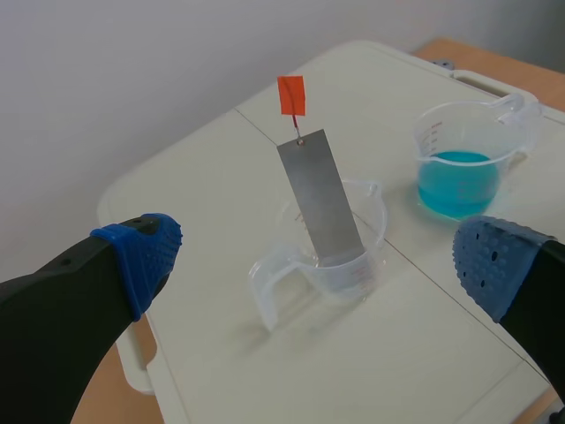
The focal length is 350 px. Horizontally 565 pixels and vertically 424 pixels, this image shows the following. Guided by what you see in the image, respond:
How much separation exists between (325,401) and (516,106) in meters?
0.32

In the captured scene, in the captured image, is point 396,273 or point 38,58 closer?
point 396,273

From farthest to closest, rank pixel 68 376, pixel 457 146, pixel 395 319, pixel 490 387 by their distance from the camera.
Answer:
1. pixel 457 146
2. pixel 395 319
3. pixel 490 387
4. pixel 68 376

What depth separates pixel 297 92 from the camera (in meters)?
0.28

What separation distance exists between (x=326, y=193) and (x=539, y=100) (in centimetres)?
68.3

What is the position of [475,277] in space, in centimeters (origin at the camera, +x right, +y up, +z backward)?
(5.3, -1.7, -9.7)

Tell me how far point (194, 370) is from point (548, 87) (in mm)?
885

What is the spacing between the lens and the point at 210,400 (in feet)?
1.00

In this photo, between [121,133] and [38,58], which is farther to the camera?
[121,133]

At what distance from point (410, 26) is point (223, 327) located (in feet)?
2.91

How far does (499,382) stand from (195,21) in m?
0.68

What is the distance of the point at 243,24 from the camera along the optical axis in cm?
66.4

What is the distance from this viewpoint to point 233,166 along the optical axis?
503 millimetres

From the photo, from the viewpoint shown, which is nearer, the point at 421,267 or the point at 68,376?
the point at 68,376

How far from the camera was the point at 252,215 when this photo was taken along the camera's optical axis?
17.07 inches

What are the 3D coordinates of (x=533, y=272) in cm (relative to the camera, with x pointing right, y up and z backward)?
(5.6, -1.2, -7.7)

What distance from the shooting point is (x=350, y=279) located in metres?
0.30

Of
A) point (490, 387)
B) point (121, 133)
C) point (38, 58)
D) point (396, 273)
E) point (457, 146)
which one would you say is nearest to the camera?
point (490, 387)

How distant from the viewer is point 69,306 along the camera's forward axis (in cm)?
7.1

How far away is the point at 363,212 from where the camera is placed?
1.058 feet

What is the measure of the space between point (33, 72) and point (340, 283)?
577mm

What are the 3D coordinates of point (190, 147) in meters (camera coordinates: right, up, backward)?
(-0.154, 0.115, -0.562)

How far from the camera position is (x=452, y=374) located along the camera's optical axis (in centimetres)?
27.0
